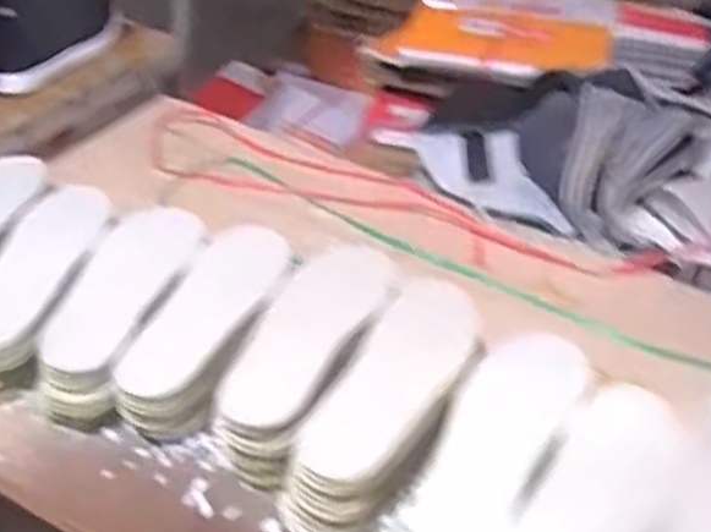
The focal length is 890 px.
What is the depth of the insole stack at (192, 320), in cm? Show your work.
Opposite edges: (255, 225), (139, 432)
Actual span ≈ 21.8 cm
Apparent span = √((255 − 139)² + (432 − 225)²) = 237 px
Distance = focal length × actual span / apparent span = 890 × 21.8 / 237 = 81.9 cm
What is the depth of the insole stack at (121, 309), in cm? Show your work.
Opposite edges: (172, 208), (57, 421)
Actual span ≈ 22.9 cm
Apparent span = √((172 − 57)² + (421 − 208)²) = 242 px
Distance = focal length × actual span / apparent span = 890 × 22.9 / 242 = 84.2 cm
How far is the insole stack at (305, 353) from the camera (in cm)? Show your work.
Opposite edges: (374, 250), (241, 479)
Actual span ≈ 23.3 cm
Apparent span = √((374 − 241)² + (479 − 250)²) = 265 px
Distance = focal length × actual span / apparent span = 890 × 23.3 / 265 = 78.3 cm
